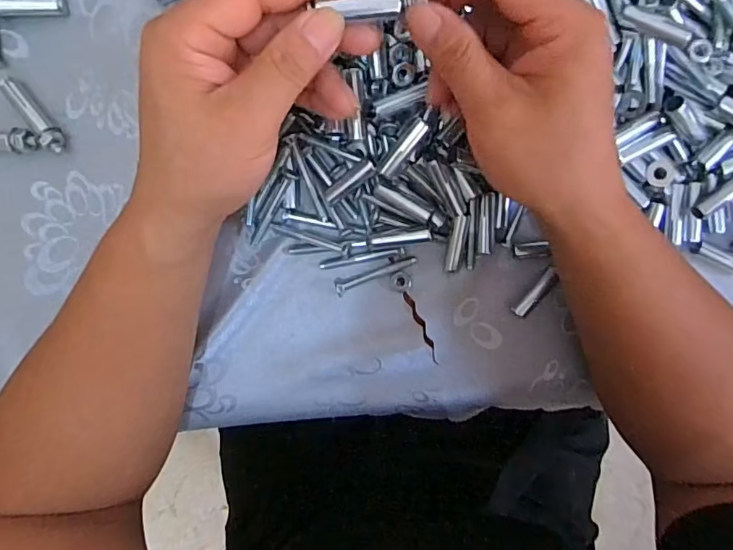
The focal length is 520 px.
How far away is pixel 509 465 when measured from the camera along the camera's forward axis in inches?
19.39

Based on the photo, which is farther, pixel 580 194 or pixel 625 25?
pixel 625 25

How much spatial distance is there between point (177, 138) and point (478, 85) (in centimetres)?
13.4

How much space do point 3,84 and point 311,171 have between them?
20.1 cm

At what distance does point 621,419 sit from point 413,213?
0.188 metres

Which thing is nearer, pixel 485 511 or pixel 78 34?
pixel 78 34

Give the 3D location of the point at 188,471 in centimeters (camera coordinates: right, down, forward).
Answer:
(-39.5, 43.6, 115.8)

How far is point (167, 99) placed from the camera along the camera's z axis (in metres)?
0.222

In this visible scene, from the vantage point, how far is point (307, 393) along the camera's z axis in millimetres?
353

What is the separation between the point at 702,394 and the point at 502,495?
25.9 centimetres

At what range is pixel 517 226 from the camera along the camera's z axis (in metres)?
0.334

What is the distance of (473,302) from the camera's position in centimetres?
34.5

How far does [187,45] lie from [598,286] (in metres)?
0.229

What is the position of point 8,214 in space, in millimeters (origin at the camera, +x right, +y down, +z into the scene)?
(-235, -40, 344)

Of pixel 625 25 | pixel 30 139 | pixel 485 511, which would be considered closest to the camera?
pixel 625 25

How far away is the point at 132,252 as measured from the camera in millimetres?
259

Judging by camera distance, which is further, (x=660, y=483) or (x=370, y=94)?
(x=660, y=483)

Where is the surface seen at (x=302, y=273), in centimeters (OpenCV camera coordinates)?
(-4.3, -0.1, 34.5)

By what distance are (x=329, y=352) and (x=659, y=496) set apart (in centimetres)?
23.6

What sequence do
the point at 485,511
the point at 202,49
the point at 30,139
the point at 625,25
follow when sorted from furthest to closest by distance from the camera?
the point at 485,511 > the point at 30,139 > the point at 625,25 > the point at 202,49

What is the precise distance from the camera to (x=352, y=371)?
13.77 inches

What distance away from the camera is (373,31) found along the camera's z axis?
0.245 metres

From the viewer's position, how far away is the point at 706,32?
0.993 ft
